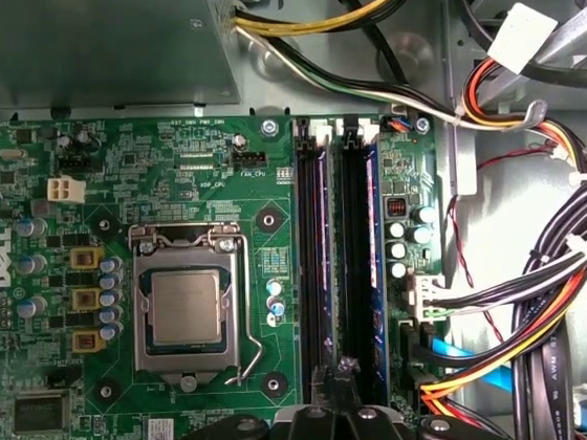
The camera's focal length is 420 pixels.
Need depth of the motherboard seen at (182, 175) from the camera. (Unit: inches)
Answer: ~7.6 in.
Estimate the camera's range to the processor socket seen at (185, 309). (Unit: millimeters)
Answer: ~185 mm.
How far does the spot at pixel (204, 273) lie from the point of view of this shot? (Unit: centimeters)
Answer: ~18.6 cm.
